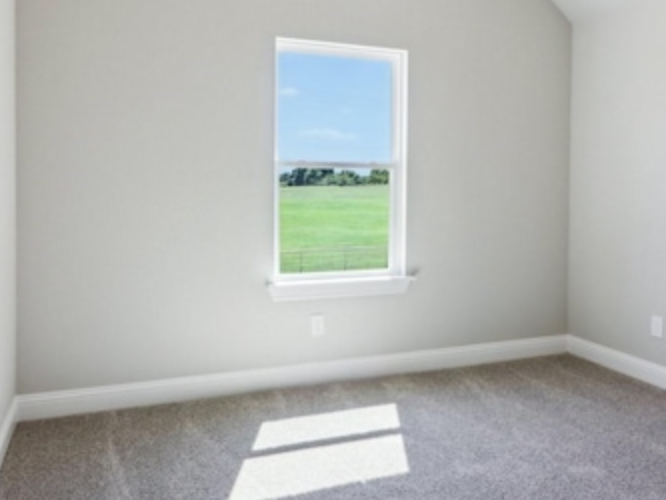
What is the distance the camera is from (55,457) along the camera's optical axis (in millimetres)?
2861

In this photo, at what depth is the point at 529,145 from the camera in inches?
166

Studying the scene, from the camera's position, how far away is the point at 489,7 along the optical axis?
13.1 feet

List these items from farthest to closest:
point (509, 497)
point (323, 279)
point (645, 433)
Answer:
point (323, 279) > point (645, 433) > point (509, 497)

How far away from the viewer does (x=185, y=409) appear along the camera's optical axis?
3.42 m

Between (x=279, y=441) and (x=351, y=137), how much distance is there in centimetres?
183

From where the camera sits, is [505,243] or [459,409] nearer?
[459,409]

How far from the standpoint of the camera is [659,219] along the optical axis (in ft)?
12.2

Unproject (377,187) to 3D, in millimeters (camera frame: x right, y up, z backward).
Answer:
(285, 412, -3935)

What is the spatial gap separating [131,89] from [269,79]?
0.76 meters

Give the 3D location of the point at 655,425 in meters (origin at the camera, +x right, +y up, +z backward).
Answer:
(1.65, -0.89, -3.21)

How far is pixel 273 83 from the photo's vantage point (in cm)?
352

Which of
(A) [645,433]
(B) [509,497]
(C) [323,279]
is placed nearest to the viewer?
(B) [509,497]

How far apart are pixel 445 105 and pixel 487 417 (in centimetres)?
193

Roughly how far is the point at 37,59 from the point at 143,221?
0.97 meters

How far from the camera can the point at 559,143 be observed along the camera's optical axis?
432 cm

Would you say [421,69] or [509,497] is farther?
[421,69]

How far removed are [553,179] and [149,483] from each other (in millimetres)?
3215

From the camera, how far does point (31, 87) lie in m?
3.09

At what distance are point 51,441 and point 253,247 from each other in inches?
54.4

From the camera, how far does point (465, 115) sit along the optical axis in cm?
402

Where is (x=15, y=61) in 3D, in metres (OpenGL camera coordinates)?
(-1.57, 0.94, -3.03)
